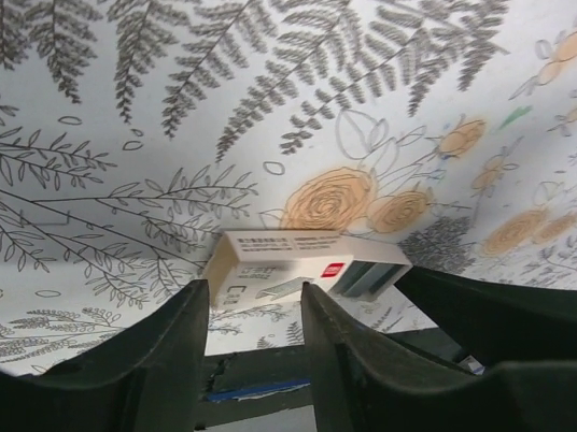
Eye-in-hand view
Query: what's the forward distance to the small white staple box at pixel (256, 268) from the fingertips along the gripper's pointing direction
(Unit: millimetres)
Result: 7
